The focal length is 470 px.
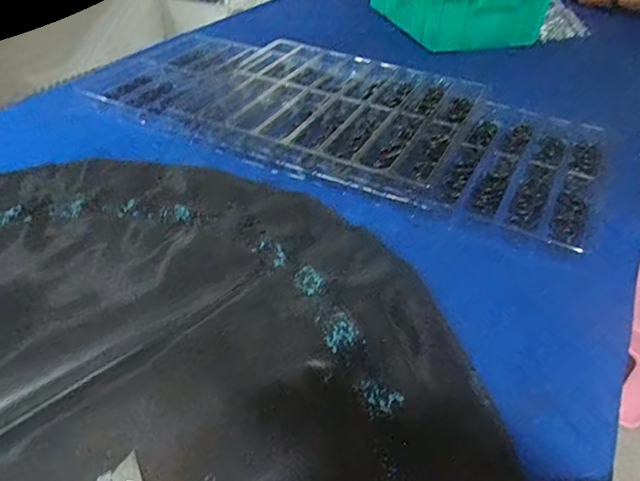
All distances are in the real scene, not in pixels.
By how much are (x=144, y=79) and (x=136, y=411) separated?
71.1 centimetres

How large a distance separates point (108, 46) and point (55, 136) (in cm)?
138.8

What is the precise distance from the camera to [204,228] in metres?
0.596

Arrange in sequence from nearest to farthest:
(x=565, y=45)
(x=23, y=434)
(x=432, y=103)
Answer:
(x=23, y=434)
(x=432, y=103)
(x=565, y=45)

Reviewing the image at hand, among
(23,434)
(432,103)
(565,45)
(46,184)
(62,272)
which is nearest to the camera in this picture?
(23,434)

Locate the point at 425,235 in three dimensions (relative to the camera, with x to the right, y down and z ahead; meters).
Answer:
(0.139, -0.007, 0.620)

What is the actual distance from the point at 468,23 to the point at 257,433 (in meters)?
1.012

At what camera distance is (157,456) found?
387mm

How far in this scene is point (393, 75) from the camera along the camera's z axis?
2.757 ft

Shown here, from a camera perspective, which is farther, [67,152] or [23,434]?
[67,152]

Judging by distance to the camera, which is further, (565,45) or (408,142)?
(565,45)

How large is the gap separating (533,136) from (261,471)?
652mm

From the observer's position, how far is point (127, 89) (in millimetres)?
901

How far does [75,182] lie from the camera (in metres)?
0.661

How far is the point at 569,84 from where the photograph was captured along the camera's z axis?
112.3 cm

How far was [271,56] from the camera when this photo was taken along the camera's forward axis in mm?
955

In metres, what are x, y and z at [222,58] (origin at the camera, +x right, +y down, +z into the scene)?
(-0.205, -0.386, 0.995)

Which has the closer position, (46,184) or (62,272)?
(62,272)

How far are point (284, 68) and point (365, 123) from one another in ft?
0.958

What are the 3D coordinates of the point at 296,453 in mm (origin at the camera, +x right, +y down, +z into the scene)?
(-20, 180, 397)

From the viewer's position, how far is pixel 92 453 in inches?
15.20

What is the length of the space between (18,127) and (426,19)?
91.0 cm

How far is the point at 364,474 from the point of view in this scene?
379 mm
